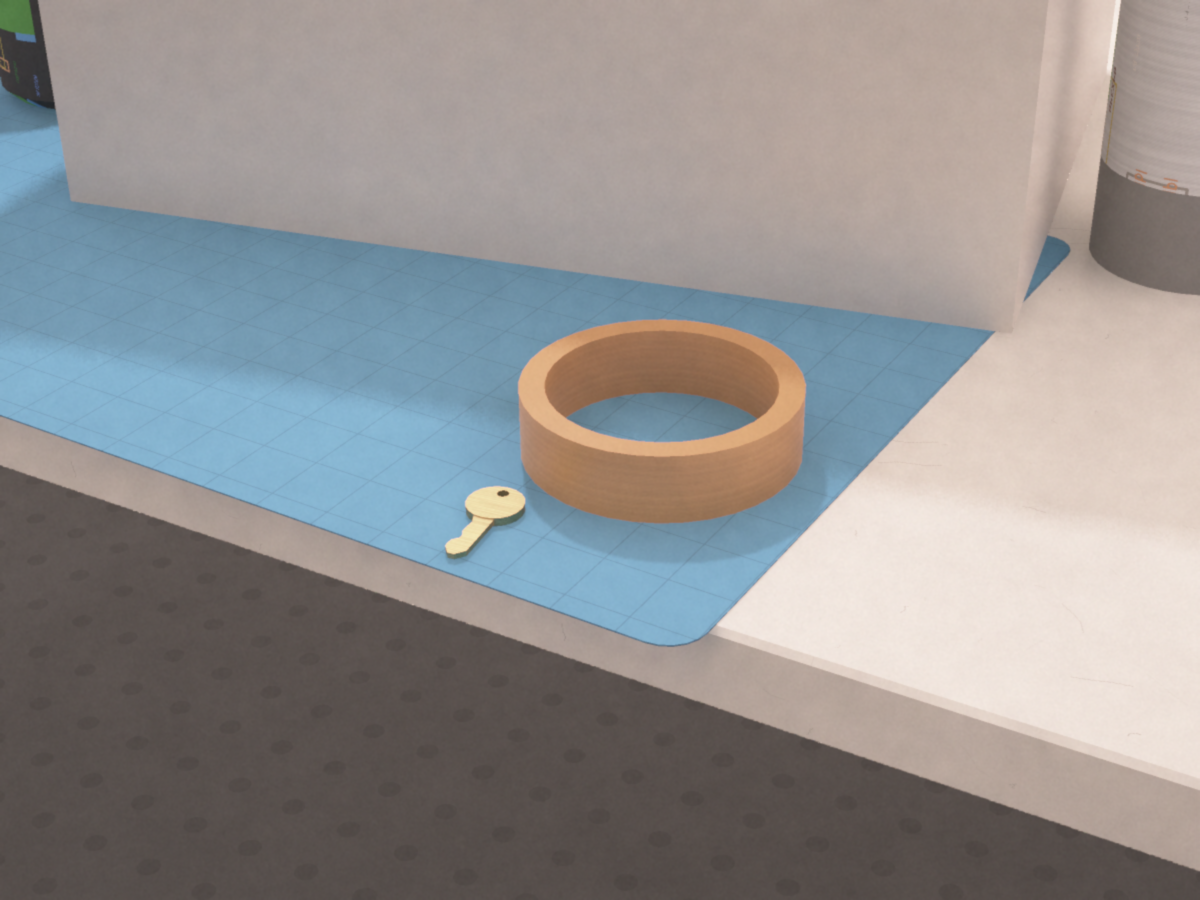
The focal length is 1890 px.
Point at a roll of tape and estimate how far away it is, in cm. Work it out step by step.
Pixel: (665, 467)
Edges: (520, 422), (803, 422)
Apparent size = 803 - 520 = 283 px
True size ≈ 8.9 cm
Depth = focal length * true size / apparent size = 1890 * 8.9 / 283 = 59.4 cm
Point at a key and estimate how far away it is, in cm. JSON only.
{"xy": [486, 516], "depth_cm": 58.3}
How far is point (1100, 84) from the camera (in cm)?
91.1
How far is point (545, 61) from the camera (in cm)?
70.3
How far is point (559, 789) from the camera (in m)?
1.406
